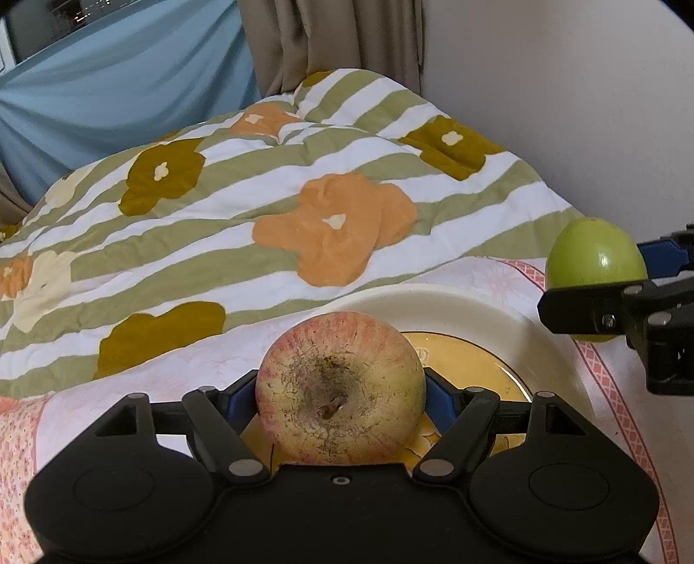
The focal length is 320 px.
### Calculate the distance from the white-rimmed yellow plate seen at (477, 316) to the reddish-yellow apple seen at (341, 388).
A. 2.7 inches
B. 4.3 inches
B

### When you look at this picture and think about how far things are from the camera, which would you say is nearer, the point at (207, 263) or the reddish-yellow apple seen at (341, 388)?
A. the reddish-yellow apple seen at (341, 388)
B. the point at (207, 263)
A

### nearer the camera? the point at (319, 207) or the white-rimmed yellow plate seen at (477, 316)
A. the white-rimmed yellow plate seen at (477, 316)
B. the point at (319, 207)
A

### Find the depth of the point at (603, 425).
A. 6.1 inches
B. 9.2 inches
A

